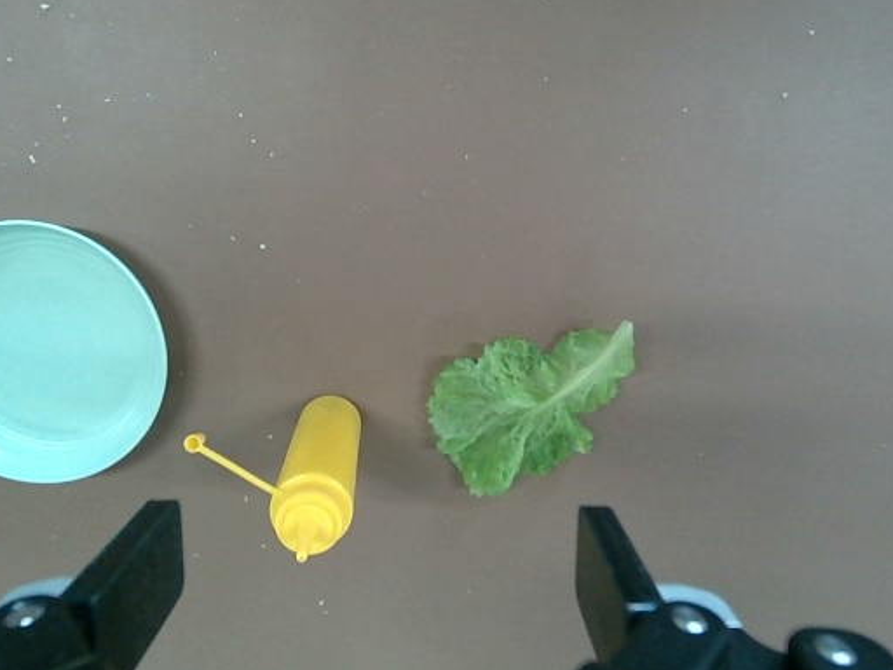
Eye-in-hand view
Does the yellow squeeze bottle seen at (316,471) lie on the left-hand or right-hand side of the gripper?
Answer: That's left.
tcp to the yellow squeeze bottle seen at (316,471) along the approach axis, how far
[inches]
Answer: It's 9 inches.
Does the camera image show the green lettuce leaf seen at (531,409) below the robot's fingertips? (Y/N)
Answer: N.
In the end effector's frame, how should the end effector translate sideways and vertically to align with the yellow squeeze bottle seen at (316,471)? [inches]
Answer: It's 2 inches left and 3 inches down.
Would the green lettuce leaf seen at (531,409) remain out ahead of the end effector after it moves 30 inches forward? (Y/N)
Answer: N
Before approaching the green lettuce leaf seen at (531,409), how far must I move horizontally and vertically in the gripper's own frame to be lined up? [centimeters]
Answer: Move the gripper 9 centimeters right and 8 centimeters down.
